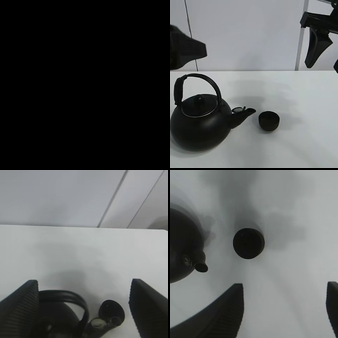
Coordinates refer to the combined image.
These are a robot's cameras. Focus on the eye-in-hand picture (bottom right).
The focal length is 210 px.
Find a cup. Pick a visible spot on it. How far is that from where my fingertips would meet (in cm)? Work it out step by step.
Where the fingertips would meet: at (288, 309), depth ~ 12.0 cm
Cup: at (249, 243), depth ~ 33.1 cm
Ahead = object depth - fingertip depth = 33.1 - 12.0 = 21.1 cm
Right of the fingertips ~ -5.3 cm
Down from the fingertips ~ -4.9 cm
Total distance = sqrt(ahead**2 + right**2 + down**2) = sqrt(21.1**2 + (-5.3)**2 + (-4.9)**2) = 22.3 cm
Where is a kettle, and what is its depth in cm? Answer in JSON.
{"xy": [182, 250], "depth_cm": 29.0}
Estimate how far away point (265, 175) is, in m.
0.317
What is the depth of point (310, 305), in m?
0.337
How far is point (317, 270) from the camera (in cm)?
32.4
